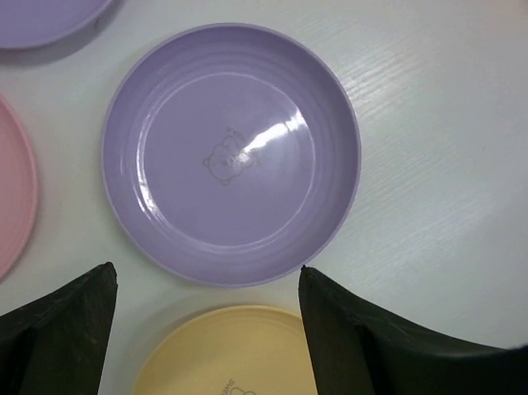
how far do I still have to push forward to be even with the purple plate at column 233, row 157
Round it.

16 cm.

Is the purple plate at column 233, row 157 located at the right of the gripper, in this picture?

Yes.

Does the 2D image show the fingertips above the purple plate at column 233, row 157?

No.

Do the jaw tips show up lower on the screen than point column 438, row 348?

No.

